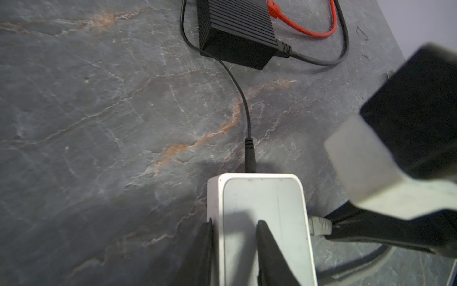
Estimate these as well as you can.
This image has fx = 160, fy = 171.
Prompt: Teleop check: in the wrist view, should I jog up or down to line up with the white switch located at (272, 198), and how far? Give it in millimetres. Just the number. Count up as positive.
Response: +12

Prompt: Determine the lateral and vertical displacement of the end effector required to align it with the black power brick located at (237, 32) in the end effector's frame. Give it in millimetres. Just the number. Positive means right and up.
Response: [+7, +102]

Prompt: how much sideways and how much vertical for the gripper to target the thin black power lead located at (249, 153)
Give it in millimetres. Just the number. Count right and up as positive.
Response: [+15, +24]

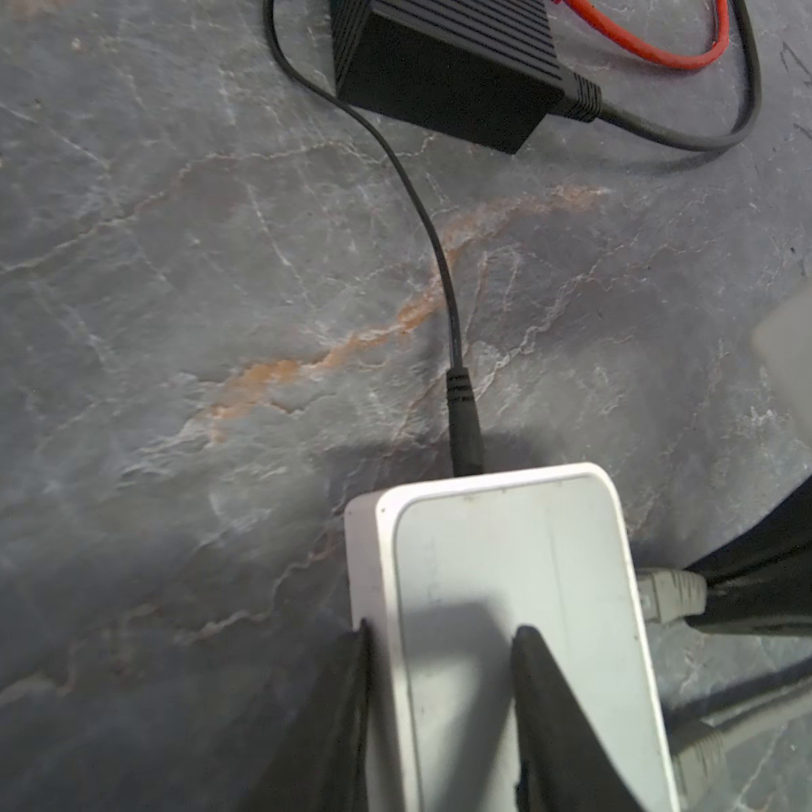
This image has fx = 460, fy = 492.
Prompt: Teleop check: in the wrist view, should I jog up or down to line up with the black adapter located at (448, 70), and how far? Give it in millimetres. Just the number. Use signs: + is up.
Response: +108

